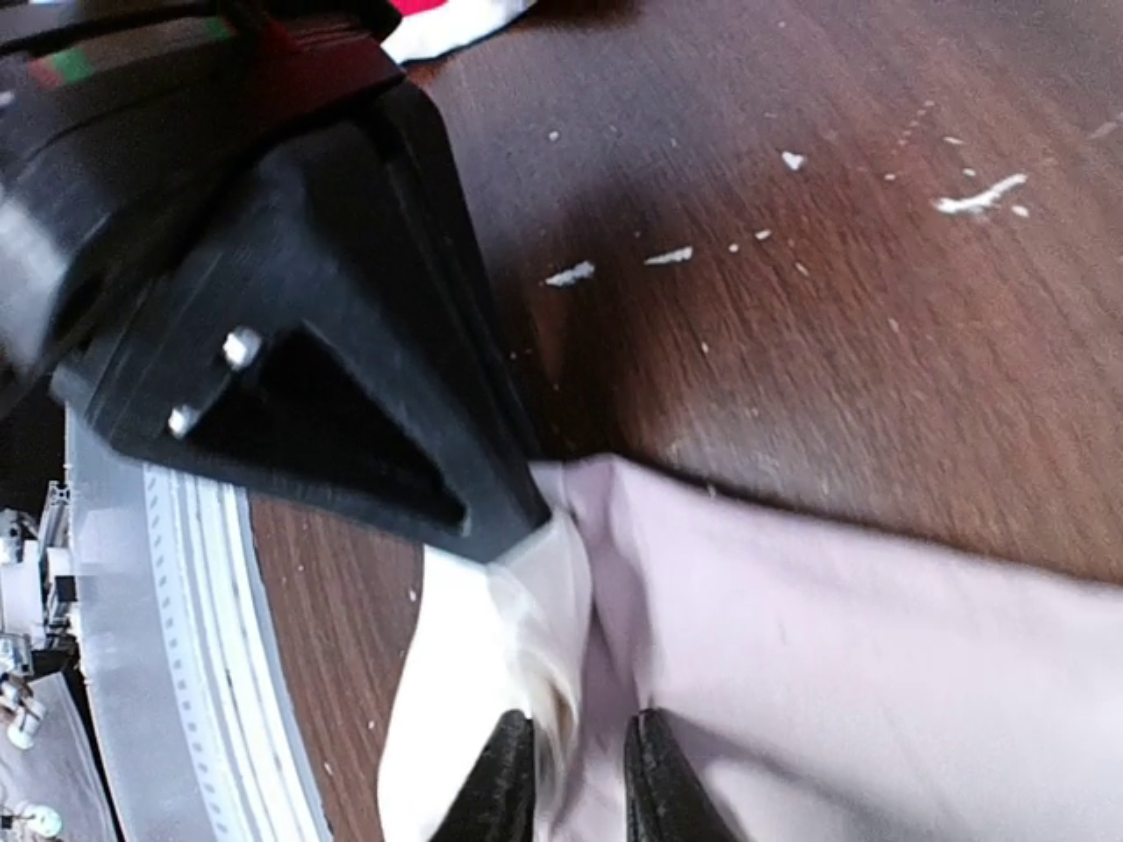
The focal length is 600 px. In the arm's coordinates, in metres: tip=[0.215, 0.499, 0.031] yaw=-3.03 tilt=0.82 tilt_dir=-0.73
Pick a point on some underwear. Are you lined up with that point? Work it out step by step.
Underwear: pixel (843, 649)
Spot straight below the gripper: (619, 716)
Offset right in the picture ≈ 0.041 m
Offset up in the picture ≈ 0.015 m
Picture right, in the arm's axes = (cos(yaw), sin(yaw)) = (cos(-3.03), sin(-3.03)) = (-0.994, -0.111)
Picture up, in the arm's axes = (-sin(yaw), cos(yaw)) = (0.111, -0.994)
Move = offset right × picture right + offset up × picture up = 0.041 × (-0.994, -0.111) + 0.015 × (0.111, -0.994) = (-0.039, -0.019) m
Target = tip + move = (0.215, 0.499) + (-0.039, -0.019) = (0.176, 0.480) m
Length of the move = √((-0.039)² + (-0.019)²) = 0.043 m
Lined up (within 0.02 m)? 0.043 ≥ 0.02, so no
